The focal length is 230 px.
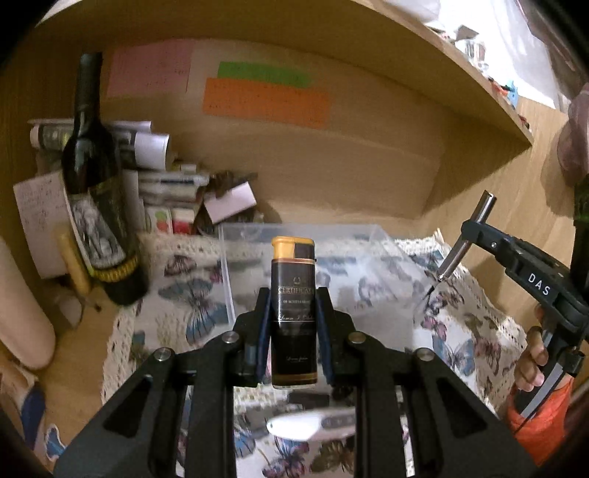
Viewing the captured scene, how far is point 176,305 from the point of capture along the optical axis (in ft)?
0.777

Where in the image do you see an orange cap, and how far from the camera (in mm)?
(283, 249), 112 mm

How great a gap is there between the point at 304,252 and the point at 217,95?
305 millimetres

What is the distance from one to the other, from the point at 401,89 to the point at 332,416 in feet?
1.667

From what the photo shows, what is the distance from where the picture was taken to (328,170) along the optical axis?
1.325 ft

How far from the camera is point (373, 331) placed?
0.271 meters

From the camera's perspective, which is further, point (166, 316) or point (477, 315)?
point (477, 315)

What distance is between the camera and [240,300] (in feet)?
0.906

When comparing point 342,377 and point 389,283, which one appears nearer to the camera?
point 342,377

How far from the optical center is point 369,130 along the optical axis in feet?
1.217

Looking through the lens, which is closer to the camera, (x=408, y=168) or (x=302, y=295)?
(x=302, y=295)

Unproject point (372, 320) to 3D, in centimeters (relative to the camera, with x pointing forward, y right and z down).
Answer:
(28.8, 10.9, 11.5)

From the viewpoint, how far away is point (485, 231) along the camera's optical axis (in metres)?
0.142

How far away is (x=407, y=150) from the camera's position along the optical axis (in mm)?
412

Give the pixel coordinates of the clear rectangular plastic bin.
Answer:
[368, 265]

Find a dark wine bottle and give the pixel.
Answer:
[96,177]

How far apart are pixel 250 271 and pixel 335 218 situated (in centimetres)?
23.0

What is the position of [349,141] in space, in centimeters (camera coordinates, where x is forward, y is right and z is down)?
(37.8, 10.1, -17.5)

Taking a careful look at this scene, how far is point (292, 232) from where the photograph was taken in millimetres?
327

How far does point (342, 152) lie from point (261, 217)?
7.38 inches
